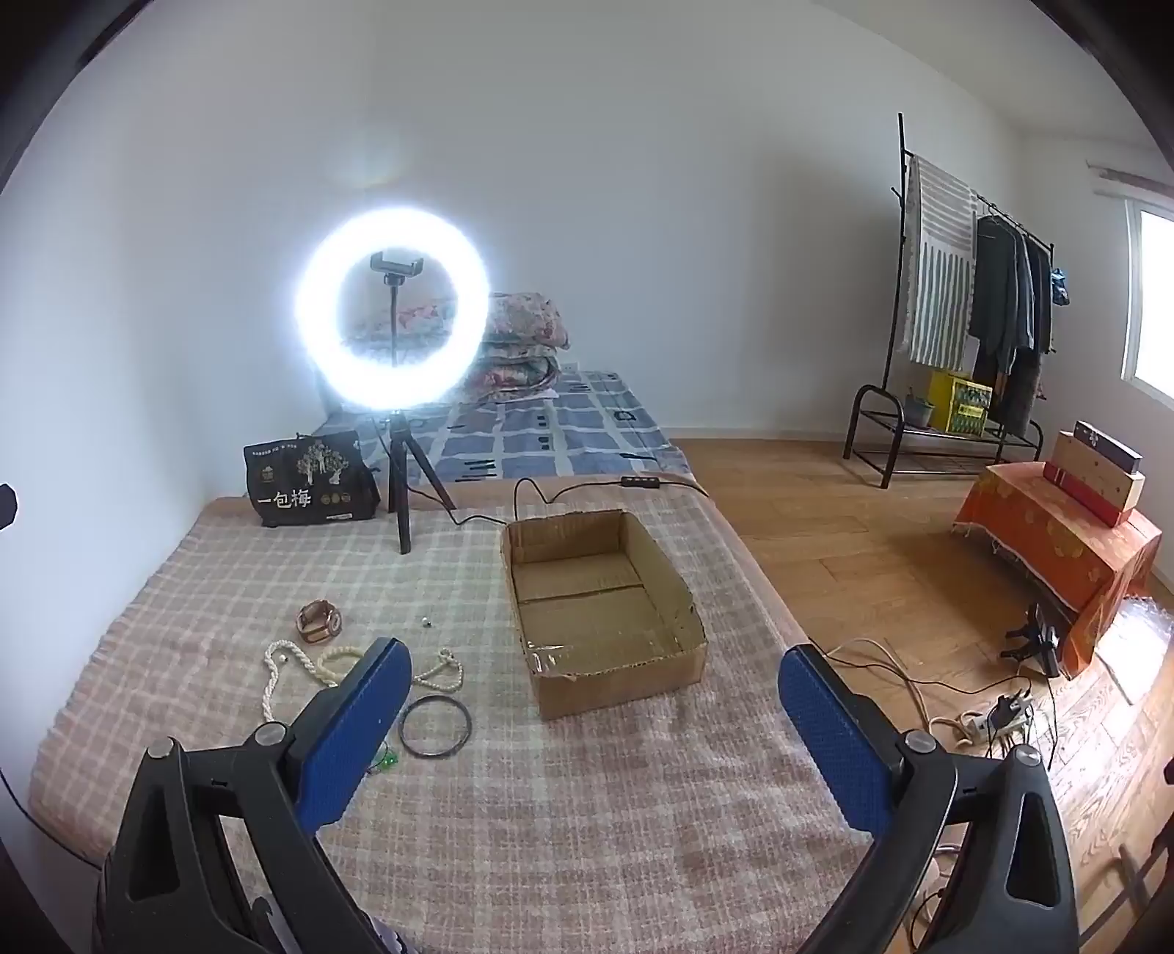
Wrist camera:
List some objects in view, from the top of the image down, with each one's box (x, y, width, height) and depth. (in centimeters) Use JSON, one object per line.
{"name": "ring light", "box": [295, 208, 194, 202], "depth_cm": 54.8}
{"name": "yellow box", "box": [927, 371, 66, 64], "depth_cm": 153.3}
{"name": "black snack bag", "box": [244, 430, 136, 97], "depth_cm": 63.6}
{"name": "cardboard box", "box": [502, 510, 205, 210], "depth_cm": 49.8}
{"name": "brown bracelet", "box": [296, 599, 47, 45], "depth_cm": 47.0}
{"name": "white rope necklace", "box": [261, 640, 203, 81], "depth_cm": 39.4}

